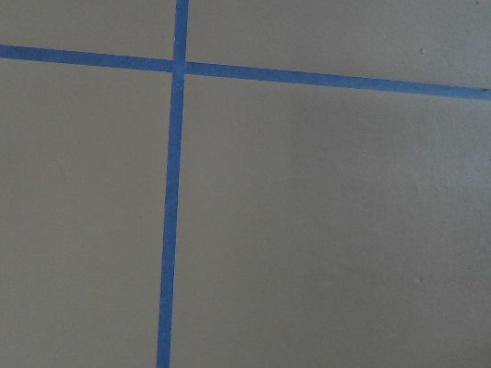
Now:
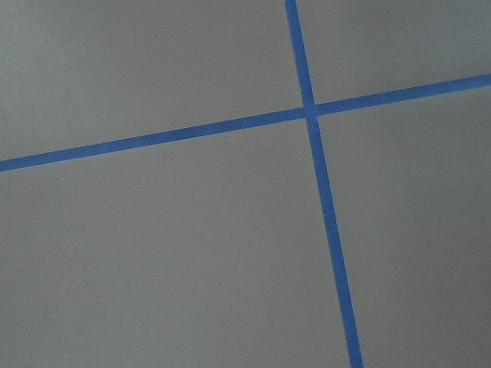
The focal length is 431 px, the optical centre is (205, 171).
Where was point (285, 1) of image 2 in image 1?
out of view
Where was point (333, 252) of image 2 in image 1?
[167, 223]
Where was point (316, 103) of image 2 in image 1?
[187, 60]
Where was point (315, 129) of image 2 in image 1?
[179, 87]
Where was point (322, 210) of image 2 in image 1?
[166, 176]
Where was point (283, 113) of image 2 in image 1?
[148, 60]
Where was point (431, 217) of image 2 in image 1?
[273, 206]
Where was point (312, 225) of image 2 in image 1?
[152, 190]
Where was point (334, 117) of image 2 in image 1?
[202, 79]
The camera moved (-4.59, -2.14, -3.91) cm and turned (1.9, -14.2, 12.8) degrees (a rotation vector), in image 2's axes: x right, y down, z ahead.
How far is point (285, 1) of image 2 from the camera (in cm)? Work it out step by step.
Same point in image 1: out of view, so can't triangulate
Estimated depth ≈ 38.9 cm
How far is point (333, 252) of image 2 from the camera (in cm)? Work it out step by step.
Same point in image 1: (167, 223)
Lens distortion: small
Corrected for the turn = (167, 223) rotated by (-1.9, 14.2, -12.8) degrees = (288, 233)
Shift in x = 288 − 333 = -45 px
Pixels from centre = 288 − 205 = 83 px
Depth = (focal length × move right − pixels from centre × move ahead) / shift = (431 × (-4.59) − 83 × (-3.91)) / (-45) = (-1978.29 − (-324.53)) / (-45) = -1653.76 / (-45) = 36.8 cm
